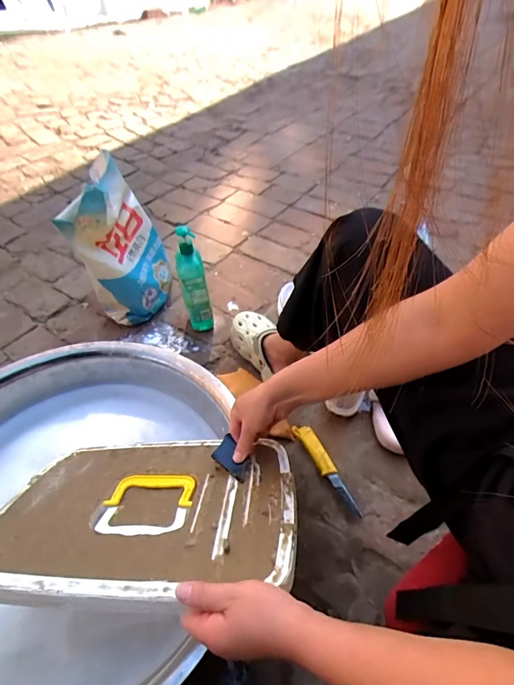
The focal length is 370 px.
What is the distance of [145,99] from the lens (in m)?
2.437

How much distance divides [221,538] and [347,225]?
1.340 ft

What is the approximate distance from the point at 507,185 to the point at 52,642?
196.9cm

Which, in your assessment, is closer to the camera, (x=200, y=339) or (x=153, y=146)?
(x=200, y=339)

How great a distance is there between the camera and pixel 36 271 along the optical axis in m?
1.234

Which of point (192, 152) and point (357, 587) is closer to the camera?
point (357, 587)

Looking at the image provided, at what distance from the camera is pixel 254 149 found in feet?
5.906

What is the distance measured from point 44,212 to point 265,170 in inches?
36.72

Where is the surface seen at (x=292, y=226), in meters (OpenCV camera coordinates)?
(0.127, -0.421, 1.348)

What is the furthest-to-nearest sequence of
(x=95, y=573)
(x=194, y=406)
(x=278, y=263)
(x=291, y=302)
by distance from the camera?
(x=278, y=263) → (x=194, y=406) → (x=291, y=302) → (x=95, y=573)

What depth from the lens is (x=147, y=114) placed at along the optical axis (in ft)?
7.486

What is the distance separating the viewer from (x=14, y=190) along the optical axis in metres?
1.691

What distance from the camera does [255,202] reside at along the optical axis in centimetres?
146.8

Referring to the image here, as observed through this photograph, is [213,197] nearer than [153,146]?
Yes

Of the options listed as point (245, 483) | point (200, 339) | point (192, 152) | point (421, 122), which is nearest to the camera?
point (245, 483)

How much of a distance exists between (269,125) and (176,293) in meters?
1.293

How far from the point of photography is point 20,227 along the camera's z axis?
1426 mm

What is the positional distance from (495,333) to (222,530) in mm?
360

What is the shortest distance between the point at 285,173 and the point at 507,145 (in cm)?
102.2

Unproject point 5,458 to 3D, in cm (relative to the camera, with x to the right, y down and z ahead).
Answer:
(-47.4, 21.7, 70.2)

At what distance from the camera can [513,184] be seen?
1530 mm

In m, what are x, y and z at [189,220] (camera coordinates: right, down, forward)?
(-0.255, -0.458, 1.400)

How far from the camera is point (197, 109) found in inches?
94.63
